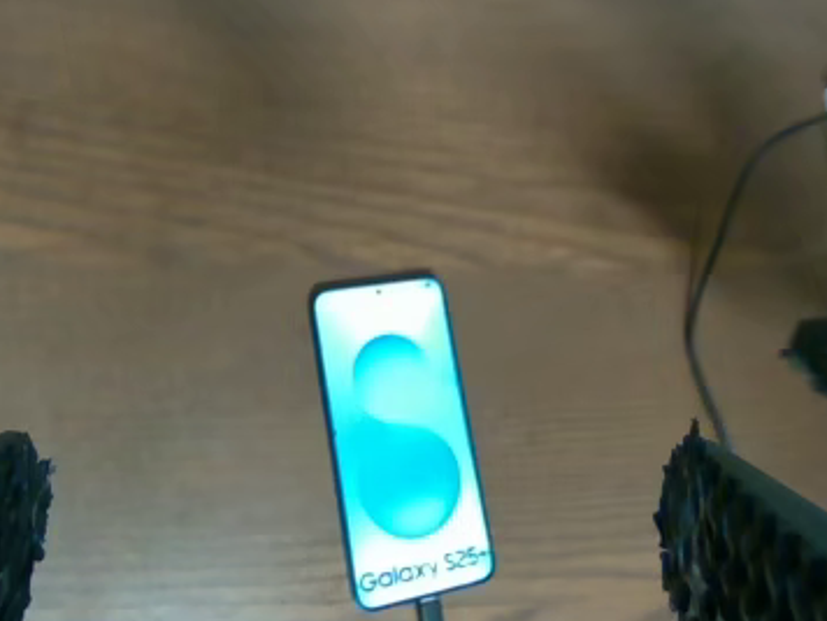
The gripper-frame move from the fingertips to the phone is 1 in right, 9 in down and 8 in forward.
